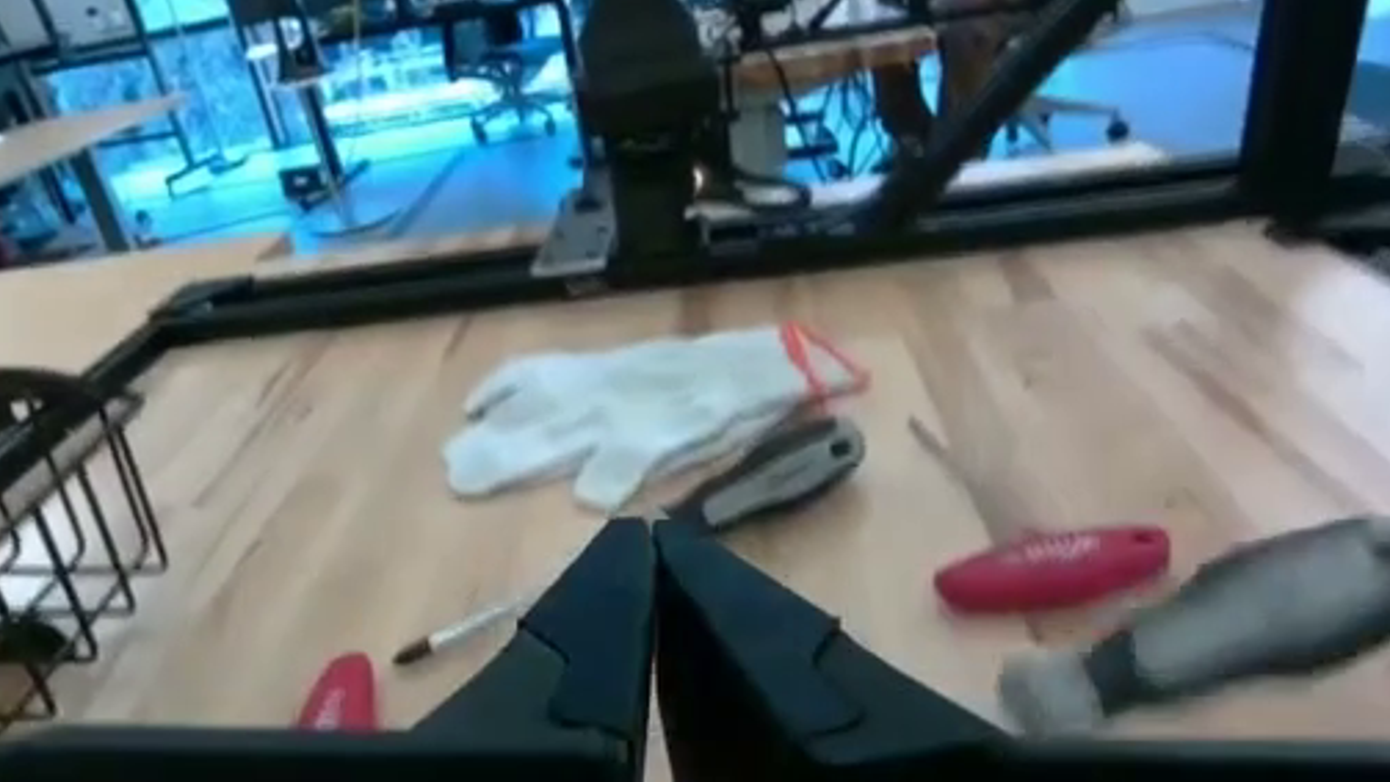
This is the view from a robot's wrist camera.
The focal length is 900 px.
The camera depth at the grey-handled screwdriver near <802, 457> is 350 mm.
For the small red handle near <1054, 567>, the width is 23 mm.
Along its longest axis, the small red handle near <1054, 567> measures 73 mm.
From where the picture was taken, the small red handle near <1054, 567> is about 289 mm away.
